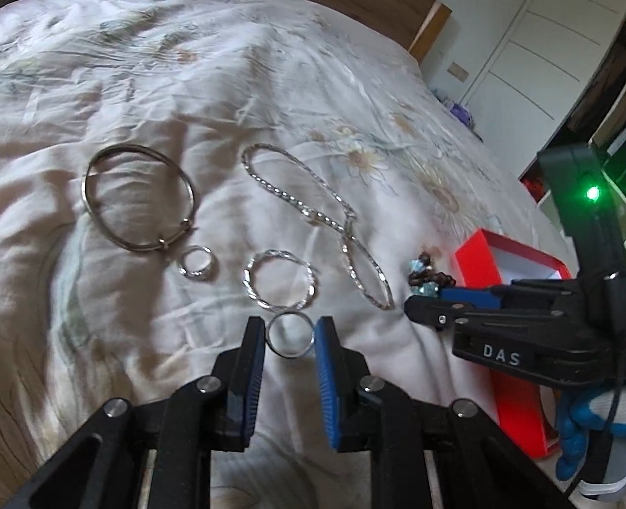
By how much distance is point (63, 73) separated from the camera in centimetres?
16.9

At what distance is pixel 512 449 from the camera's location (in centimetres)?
5.1

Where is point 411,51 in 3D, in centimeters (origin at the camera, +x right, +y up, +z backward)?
(60.0, 116.9, -145.5)

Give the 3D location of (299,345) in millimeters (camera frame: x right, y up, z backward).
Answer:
(-6, -45, -147)

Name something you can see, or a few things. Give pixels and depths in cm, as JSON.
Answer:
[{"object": "bedspread", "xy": [43, 117], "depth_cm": 13.3}]

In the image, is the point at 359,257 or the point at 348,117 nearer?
the point at 359,257

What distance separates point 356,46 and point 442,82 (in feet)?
3.472

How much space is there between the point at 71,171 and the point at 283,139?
0.173 m

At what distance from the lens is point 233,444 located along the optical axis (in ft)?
0.219

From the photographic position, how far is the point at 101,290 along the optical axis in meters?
0.109

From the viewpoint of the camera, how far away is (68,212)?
0.113 metres

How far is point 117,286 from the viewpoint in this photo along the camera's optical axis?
115 mm

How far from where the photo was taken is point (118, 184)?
0.446 feet

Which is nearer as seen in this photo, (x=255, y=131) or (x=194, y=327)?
(x=194, y=327)

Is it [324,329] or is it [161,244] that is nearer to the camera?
[324,329]

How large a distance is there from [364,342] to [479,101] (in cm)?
216.3

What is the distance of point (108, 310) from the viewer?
0.351ft

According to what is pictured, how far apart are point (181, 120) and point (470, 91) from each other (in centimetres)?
223.0
